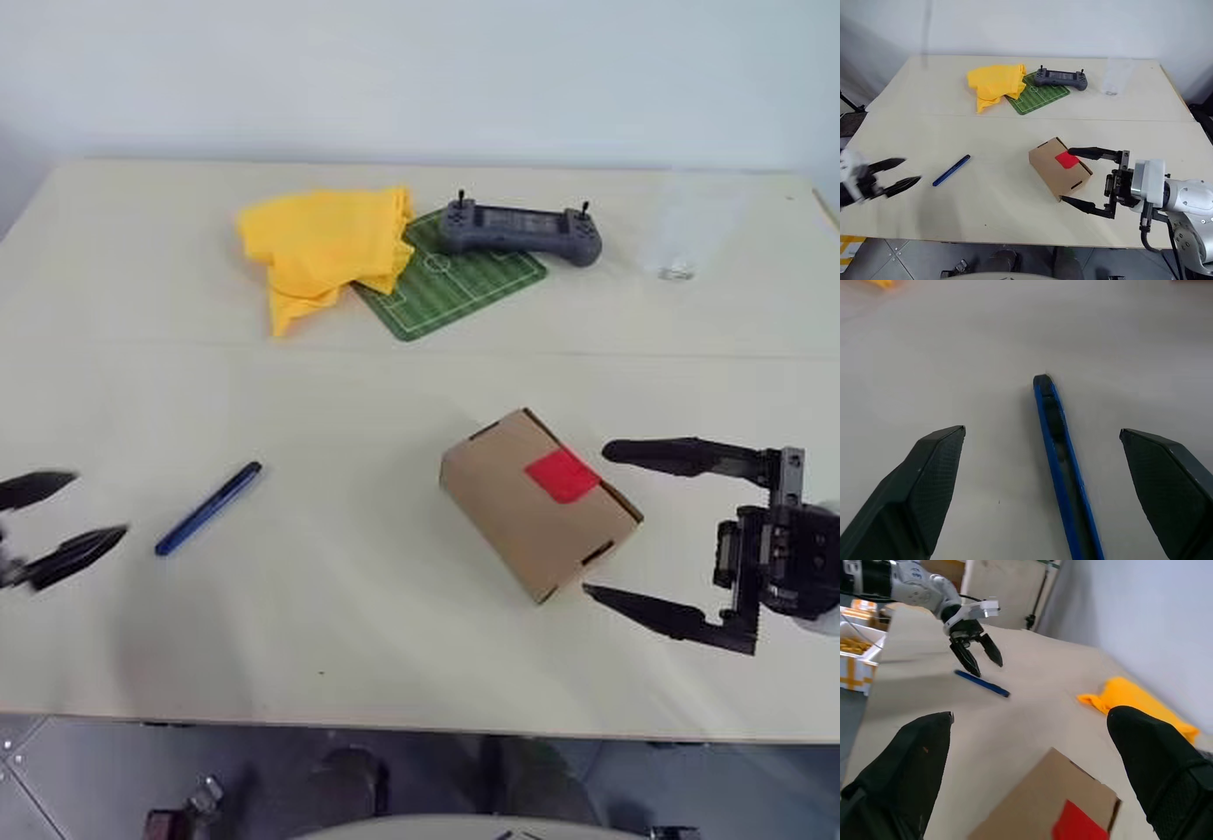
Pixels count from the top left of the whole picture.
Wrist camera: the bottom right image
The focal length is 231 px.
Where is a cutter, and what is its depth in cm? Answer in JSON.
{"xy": [983, 684], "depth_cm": 47.4}
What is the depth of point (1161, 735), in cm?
6.9
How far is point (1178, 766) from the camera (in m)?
0.06
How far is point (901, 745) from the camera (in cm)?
6.5
